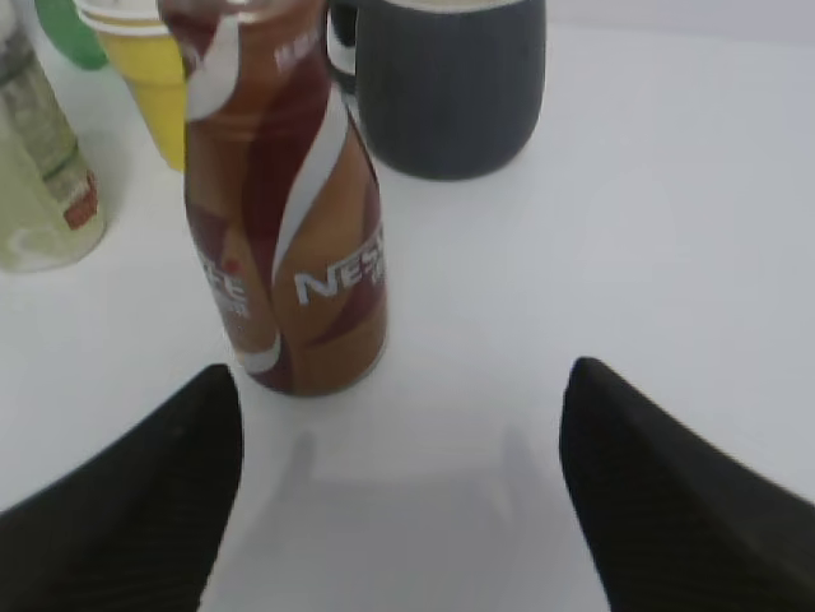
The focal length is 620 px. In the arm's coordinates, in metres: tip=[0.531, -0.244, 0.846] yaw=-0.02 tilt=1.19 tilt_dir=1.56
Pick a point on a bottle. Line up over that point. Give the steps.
Bottle: pixel (282, 190)
Spot straight below the gripper: (407, 560)
Error right in the picture: about -0.028 m
Error up in the picture: about 0.055 m
Picture right, in the arm's axes = (cos(yaw), sin(yaw)) = (cos(-0.02), sin(-0.02)) = (1.000, -0.020)
Picture up, in the arm's axes = (-sin(yaw), cos(yaw)) = (0.020, 1.000)
Move = error right * picture right + error up * picture up = -0.028 * (1.000, -0.020) + 0.055 * (0.020, 1.000) = (-0.027, 0.056) m
Target = tip + move = (0.531, -0.244) + (-0.027, 0.056) = (0.504, -0.188) m
Length of the move = sqrt((-0.027)^2 + 0.056^2) = 0.062 m
Lined up before the move (within 0.02 m)? 0.062 >= 0.02, so no
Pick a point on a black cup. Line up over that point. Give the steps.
Black cup: pixel (451, 70)
Spot straight below the gripper: (407, 560)
Error right in the picture: about 0.022 m
Error up in the picture: about 0.167 m
Picture right, in the arm's axes = (cos(yaw), sin(yaw)) = (cos(-0.02), sin(-0.02)) = (1.000, -0.020)
Picture up, in the arm's axes = (-sin(yaw), cos(yaw)) = (0.020, 1.000)
Move = error right * picture right + error up * picture up = 0.022 * (1.000, -0.020) + 0.167 * (0.020, 1.000) = (0.025, 0.167) m
Target = tip + move = (0.531, -0.244) + (0.025, 0.167) = (0.556, -0.077) m
Length of the move = sqrt(0.025^2 + 0.167^2) = 0.169 m
Lined up before the move (within 0.02 m)? 0.169 >= 0.02, so no
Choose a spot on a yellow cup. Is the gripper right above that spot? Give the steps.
Yellow cup: pixel (143, 51)
Spot straight below the gripper: (407, 560)
Error right in the picture: about -0.100 m
Error up in the picture: about 0.175 m
Picture right, in the arm's axes = (cos(yaw), sin(yaw)) = (cos(-0.02), sin(-0.02)) = (1.000, -0.020)
Picture up, in the arm's axes = (-sin(yaw), cos(yaw)) = (0.020, 1.000)
Move = error right * picture right + error up * picture up = -0.100 * (1.000, -0.020) + 0.175 * (0.020, 1.000) = (-0.097, 0.177) m
Target = tip + move = (0.531, -0.244) + (-0.097, 0.177) = (0.434, -0.067) m
Length of the move = sqrt((-0.097)^2 + 0.177^2) = 0.202 m
Lined up (within 0.02 m)? 0.202 >= 0.02, so no
